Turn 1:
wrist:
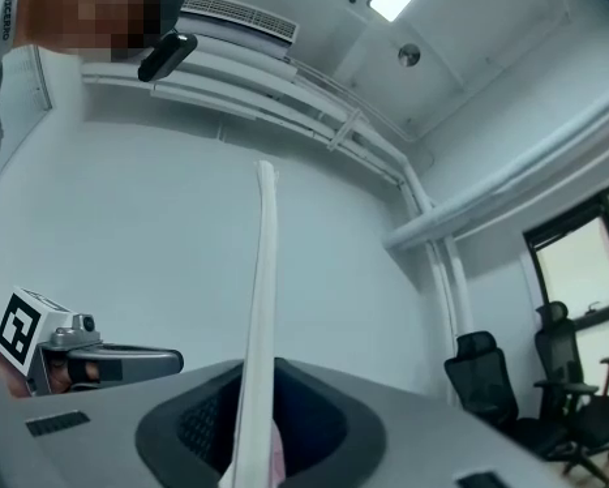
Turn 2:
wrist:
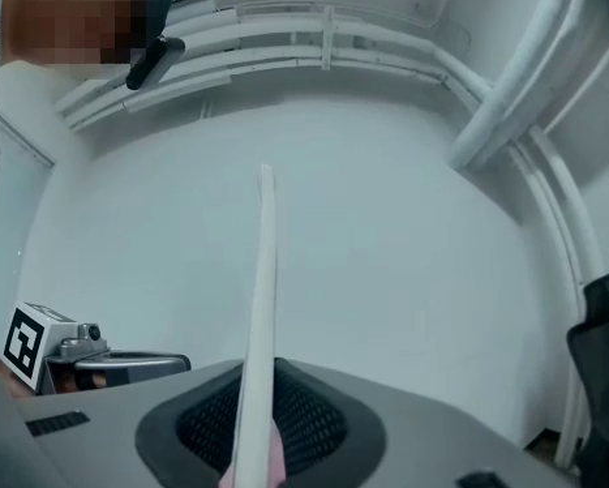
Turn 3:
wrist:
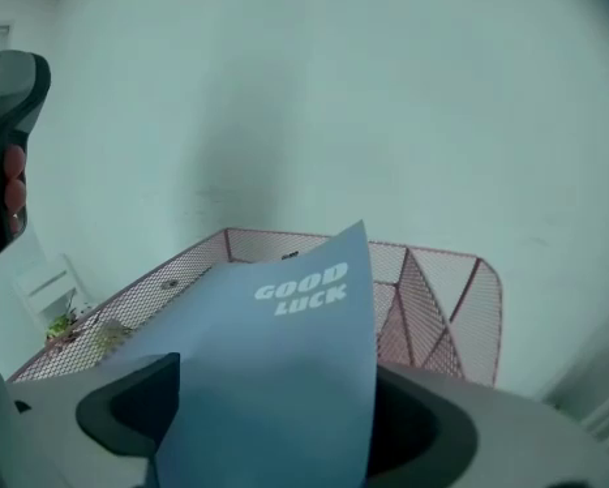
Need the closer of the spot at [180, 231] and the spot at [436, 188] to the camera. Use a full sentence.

Of the spot at [180, 231] and the spot at [436, 188], the camera is closer to the spot at [436, 188].

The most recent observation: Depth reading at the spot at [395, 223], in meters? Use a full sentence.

The distance between the lens and the spot at [395, 223] is 0.44 m.

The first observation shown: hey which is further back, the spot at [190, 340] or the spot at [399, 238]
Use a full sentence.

Between the spot at [399, 238] and the spot at [190, 340], the one that lies farther from the camera is the spot at [399, 238].

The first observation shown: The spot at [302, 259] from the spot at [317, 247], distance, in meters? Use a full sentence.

The vector from the spot at [302, 259] to the spot at [317, 247] has a length of 0.18 m.

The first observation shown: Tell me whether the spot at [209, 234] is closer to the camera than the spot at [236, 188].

yes

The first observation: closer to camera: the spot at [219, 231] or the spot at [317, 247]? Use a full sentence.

The spot at [219, 231] and the spot at [317, 247] differ in depth, and the closer of them is the spot at [219, 231].

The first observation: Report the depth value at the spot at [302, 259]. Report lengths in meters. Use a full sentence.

The estimated depth of the spot at [302, 259] from the camera is 1.26 m.

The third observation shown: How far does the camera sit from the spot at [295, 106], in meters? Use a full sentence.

Looking through the camera, the spot at [295, 106] is about 0.38 m away.

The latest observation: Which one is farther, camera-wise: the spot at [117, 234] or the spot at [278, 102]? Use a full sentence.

Comparing the spot at [117, 234] with the spot at [278, 102], the object at greater depth is the spot at [117, 234].

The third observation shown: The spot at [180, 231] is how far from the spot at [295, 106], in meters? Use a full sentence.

A string stretched from the spot at [295, 106] to the spot at [180, 231] would measure 0.46 m.

